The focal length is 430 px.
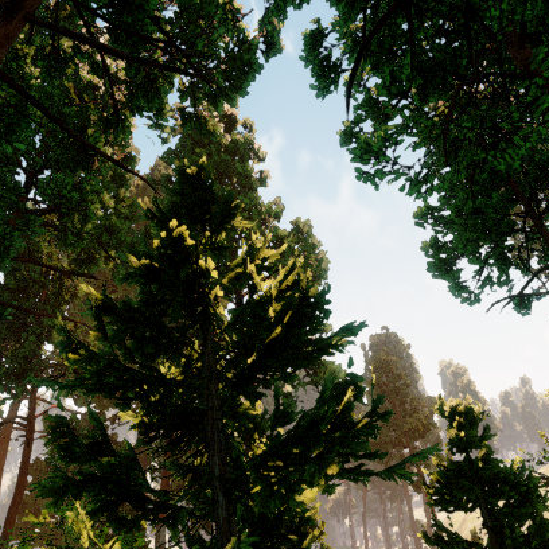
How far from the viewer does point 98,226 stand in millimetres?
20589

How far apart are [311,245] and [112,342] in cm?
1606

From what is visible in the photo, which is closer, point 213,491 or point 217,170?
point 213,491

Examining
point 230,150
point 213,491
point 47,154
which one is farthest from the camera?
point 230,150

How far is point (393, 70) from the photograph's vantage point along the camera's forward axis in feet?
32.1

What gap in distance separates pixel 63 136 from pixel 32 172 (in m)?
7.01

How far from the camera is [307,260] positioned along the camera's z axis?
2020 centimetres

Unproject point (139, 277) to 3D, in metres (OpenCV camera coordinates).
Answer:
(-2.15, 0.06, 6.82)

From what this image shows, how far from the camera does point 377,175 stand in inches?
395

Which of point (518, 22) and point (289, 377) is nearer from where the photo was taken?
point (289, 377)

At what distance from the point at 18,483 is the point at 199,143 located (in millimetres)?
24179

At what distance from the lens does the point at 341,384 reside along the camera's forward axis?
6277 millimetres

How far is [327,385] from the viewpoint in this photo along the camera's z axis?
236 inches

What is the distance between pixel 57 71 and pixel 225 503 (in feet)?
61.8

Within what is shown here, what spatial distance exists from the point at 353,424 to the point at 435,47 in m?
9.87

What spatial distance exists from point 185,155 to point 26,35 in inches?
425

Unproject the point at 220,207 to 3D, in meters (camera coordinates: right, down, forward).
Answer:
(-1.17, -1.42, 9.21)

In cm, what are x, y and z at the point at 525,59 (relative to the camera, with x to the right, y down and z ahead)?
(700, -598, 1210)

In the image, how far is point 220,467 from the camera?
6.92m

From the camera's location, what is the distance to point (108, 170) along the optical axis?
26015 mm

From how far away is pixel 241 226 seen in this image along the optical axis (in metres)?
10.2

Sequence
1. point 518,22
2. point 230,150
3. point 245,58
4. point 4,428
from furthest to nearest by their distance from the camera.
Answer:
point 4,428 → point 230,150 → point 518,22 → point 245,58

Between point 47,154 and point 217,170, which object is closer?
point 47,154
